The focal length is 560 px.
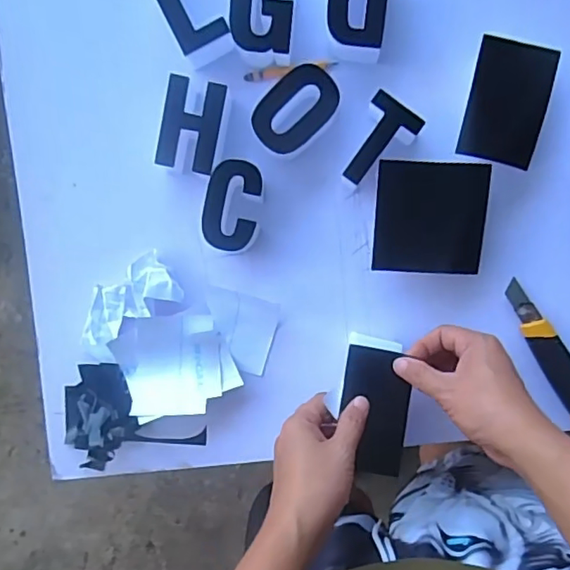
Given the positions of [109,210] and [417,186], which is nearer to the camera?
[417,186]

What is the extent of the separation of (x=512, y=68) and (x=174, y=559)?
4.183 feet

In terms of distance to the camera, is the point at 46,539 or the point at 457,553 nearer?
the point at 457,553

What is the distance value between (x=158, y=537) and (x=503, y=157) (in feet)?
3.950

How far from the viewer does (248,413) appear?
22.47 inches

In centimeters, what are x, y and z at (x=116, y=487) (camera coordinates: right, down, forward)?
(-40.7, 48.9, 132.8)

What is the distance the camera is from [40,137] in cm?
57.7

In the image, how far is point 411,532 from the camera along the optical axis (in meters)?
0.517

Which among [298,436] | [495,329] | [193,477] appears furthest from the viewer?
[193,477]

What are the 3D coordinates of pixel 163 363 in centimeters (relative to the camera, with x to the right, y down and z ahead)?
(-12.2, 8.0, 56.5)

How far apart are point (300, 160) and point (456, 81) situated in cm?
17.0

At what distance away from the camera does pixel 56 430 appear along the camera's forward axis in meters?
0.576

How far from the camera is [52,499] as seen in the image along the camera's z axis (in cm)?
132.6

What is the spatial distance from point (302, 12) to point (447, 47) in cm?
14.6

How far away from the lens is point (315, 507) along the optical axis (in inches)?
16.34

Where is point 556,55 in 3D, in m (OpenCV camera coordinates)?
(0.243, -0.204, 0.517)

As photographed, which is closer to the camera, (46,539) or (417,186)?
(417,186)

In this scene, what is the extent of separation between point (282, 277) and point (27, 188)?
0.269m

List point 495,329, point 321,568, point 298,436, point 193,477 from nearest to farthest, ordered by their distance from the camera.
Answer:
point 298,436 → point 321,568 → point 495,329 → point 193,477

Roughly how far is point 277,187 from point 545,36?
295 millimetres

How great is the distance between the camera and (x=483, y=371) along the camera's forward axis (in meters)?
0.438

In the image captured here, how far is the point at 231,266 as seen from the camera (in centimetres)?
57.9

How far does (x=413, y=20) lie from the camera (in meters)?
0.573
